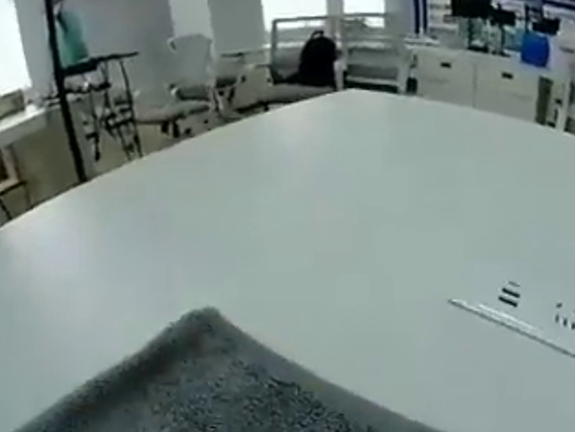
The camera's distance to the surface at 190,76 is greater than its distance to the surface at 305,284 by 278.3 cm.
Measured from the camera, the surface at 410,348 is 19.0 cm away.
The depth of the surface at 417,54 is 234.4 cm.
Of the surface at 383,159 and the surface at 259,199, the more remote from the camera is the surface at 383,159.
